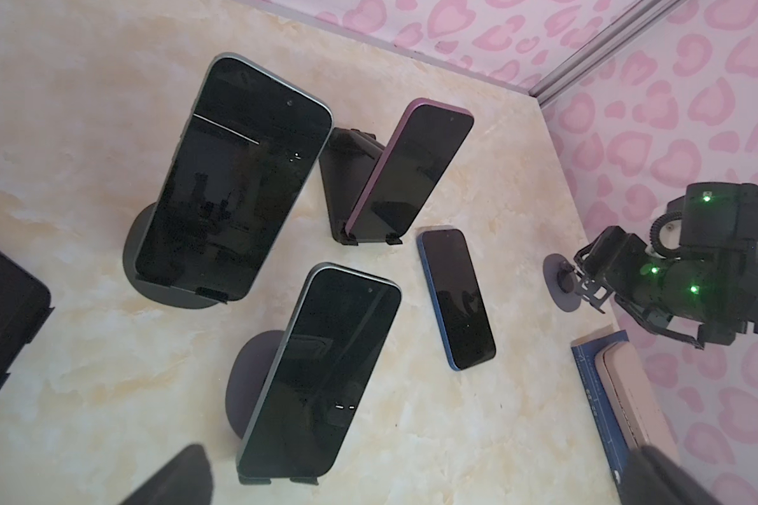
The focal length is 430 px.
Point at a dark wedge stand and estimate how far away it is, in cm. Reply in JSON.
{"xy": [343, 162], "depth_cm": 45.0}
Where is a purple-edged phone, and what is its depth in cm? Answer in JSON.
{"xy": [407, 174], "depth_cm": 37.9}
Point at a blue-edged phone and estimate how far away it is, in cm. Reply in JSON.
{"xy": [456, 297], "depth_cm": 47.9}
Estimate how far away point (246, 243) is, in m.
0.28
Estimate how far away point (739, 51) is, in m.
0.62
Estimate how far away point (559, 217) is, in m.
0.70
